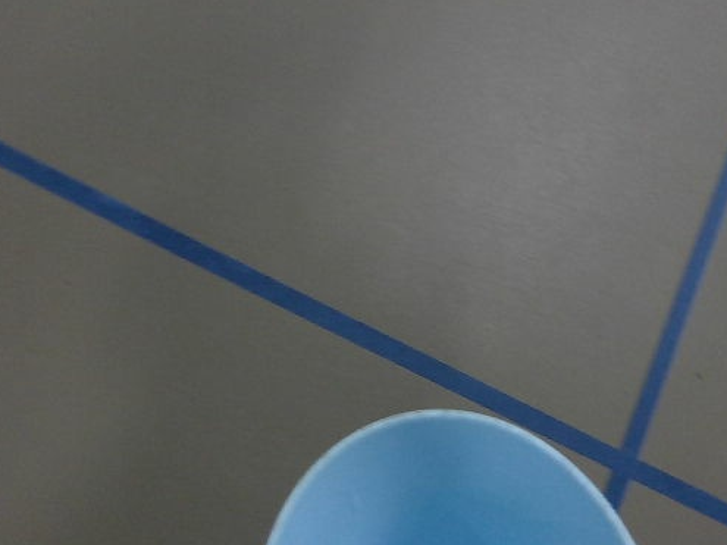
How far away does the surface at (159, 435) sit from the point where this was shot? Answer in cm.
28.7 cm
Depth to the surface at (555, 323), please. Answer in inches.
12.6 in
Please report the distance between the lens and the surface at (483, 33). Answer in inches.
14.1 in
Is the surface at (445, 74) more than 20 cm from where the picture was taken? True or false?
True
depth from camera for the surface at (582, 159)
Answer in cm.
34.4 cm
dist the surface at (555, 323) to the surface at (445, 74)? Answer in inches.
5.5 in
